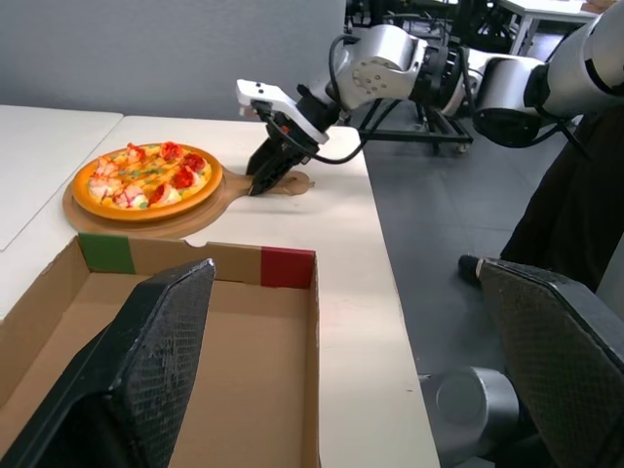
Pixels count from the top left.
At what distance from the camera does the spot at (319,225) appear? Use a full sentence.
By my estimate, the spot at (319,225) is 43.1cm from the camera.
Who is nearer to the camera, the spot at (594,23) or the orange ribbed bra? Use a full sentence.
I'd need a view that shows the orange ribbed bra, and this one doesn't.
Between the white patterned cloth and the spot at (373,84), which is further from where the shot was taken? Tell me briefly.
This photo doesn't show any white patterned cloth.
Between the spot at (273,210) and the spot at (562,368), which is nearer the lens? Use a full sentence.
Between the spot at (562,368) and the spot at (273,210), the lens is nearest to the spot at (562,368).
